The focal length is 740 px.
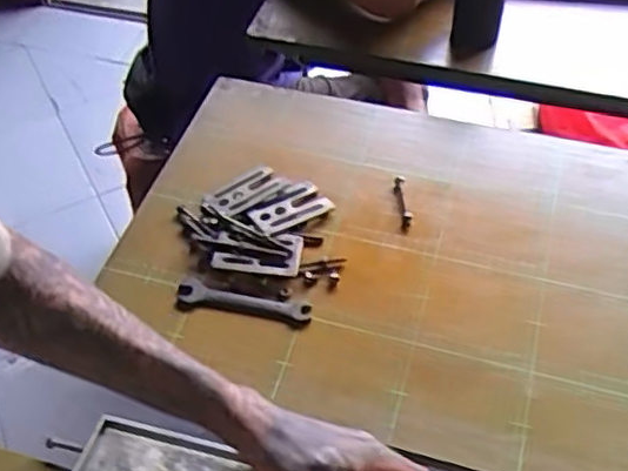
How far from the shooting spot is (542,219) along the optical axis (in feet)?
2.40

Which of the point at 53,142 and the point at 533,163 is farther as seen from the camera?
the point at 53,142

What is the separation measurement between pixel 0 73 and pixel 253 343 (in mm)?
1809

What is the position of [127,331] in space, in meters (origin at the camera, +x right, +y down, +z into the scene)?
(-0.126, 0.065, 0.498)

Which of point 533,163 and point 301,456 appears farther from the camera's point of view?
point 533,163

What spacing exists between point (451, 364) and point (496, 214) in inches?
7.23

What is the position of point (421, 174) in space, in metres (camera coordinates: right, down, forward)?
(0.114, -0.065, 0.779)

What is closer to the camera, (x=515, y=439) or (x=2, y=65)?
(x=515, y=439)

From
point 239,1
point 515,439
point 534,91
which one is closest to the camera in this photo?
point 515,439

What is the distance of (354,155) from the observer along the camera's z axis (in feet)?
2.60

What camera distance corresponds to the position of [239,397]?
0.50 m

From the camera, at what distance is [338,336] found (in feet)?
2.12

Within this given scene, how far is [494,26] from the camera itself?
0.87 m

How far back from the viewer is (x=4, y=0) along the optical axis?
2220 mm

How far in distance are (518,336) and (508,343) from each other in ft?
0.04

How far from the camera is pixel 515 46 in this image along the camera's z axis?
1.09m

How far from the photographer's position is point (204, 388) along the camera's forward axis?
49.3 cm

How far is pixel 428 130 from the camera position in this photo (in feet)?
2.74

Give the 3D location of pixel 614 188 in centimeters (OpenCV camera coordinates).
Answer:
(30.6, -4.8, 75.1)

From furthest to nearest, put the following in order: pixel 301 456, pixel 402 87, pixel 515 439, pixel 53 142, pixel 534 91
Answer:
pixel 53 142, pixel 402 87, pixel 534 91, pixel 515 439, pixel 301 456

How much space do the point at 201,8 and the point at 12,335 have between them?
790 mm

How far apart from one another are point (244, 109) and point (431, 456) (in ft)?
1.44

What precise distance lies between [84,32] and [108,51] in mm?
116
